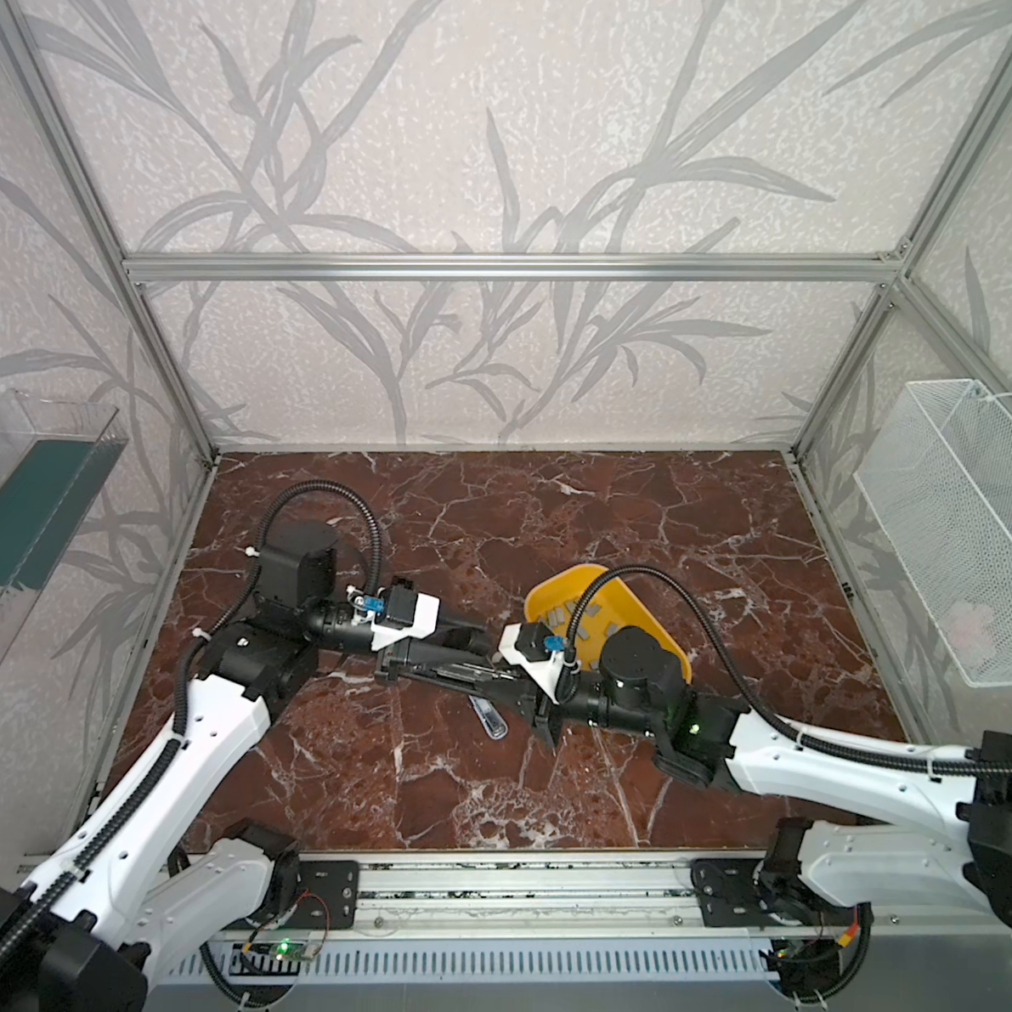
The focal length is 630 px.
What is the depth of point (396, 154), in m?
0.861
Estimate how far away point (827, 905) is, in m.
0.634
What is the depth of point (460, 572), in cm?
106.2
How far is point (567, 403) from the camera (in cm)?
120.3
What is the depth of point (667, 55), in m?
0.776
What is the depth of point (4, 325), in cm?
75.5
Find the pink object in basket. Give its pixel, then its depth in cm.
(972, 627), 74.5 cm
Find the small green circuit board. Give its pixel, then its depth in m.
(286, 947), 0.723 m
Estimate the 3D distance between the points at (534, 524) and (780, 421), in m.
0.547
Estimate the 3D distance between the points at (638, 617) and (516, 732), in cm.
24.9
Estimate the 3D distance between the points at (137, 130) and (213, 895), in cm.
91.2
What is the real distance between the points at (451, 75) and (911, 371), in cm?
81.5
